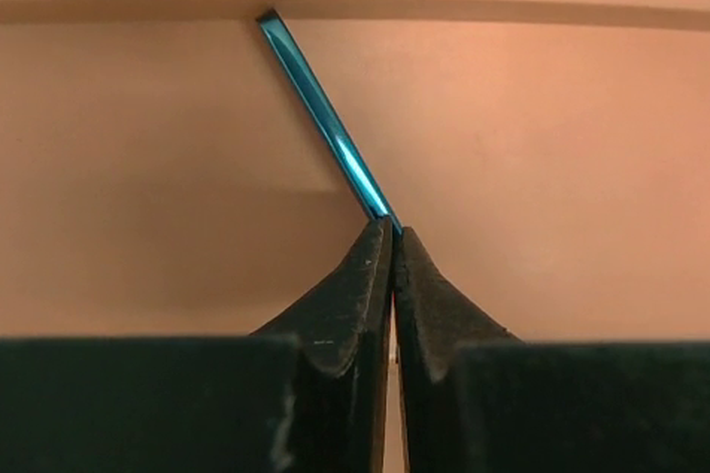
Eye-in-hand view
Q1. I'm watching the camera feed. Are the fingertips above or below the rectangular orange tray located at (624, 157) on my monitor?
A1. In the picture, the fingertips are below the rectangular orange tray located at (624, 157).

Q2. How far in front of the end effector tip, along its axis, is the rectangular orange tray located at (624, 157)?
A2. The rectangular orange tray located at (624, 157) lies ahead of the gripper tips, along the gripper axis, by 3.6 centimetres.

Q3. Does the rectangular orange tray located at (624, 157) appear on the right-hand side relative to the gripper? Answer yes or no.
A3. yes

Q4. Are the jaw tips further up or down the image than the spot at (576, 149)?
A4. The jaw tips are further down in the image.

